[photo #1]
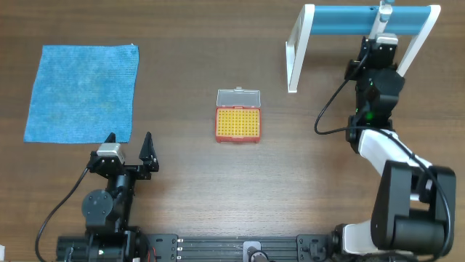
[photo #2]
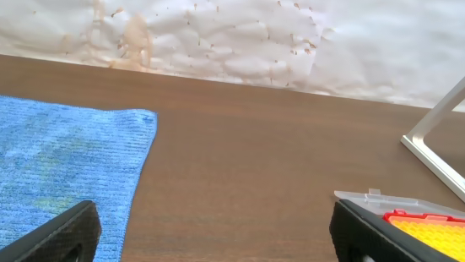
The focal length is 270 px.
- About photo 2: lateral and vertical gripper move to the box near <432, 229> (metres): 0.202 to the right, then 0.133 down
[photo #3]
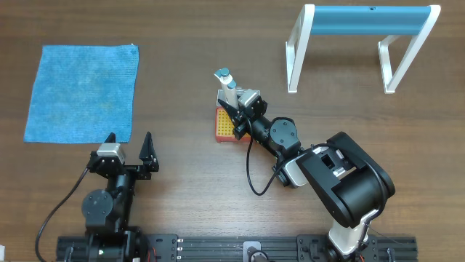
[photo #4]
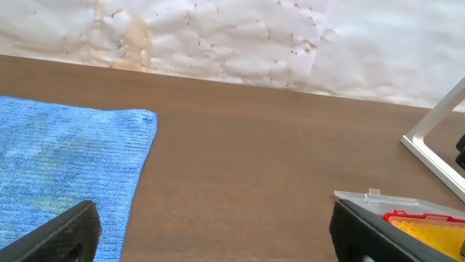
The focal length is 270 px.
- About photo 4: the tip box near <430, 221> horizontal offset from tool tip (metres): 0.207 to the right
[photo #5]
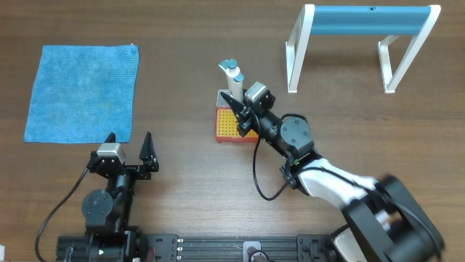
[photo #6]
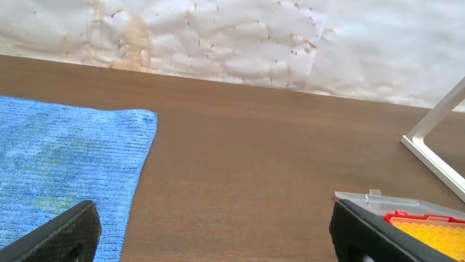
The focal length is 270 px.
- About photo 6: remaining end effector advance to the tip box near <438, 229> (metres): 0.124
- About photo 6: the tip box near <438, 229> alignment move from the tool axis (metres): 0.209 to the right, then 0.135 down
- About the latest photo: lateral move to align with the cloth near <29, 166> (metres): 0.225 to the left
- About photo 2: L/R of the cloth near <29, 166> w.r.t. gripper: left
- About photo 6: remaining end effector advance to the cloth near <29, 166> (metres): 0.176
